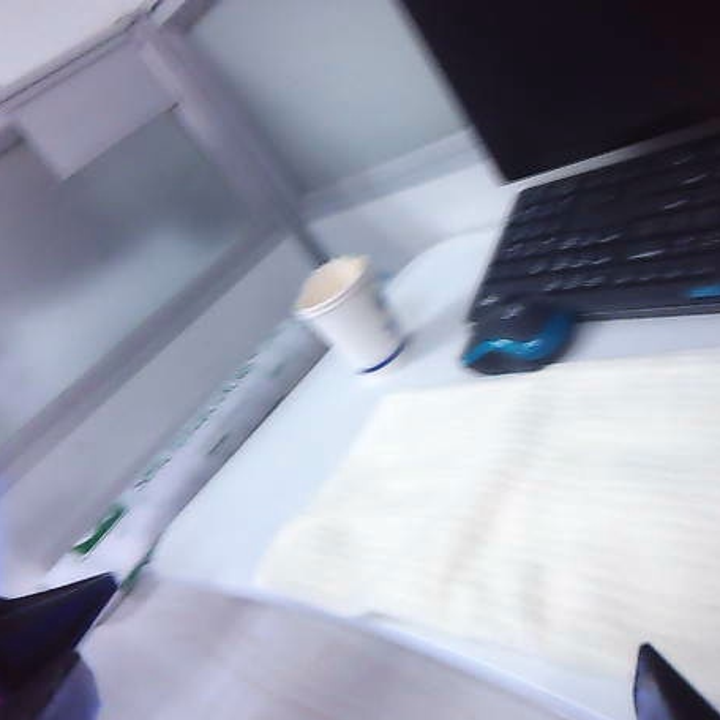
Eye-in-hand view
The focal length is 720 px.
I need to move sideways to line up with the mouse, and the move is 0.06m right.
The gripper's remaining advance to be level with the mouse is 0.39m.
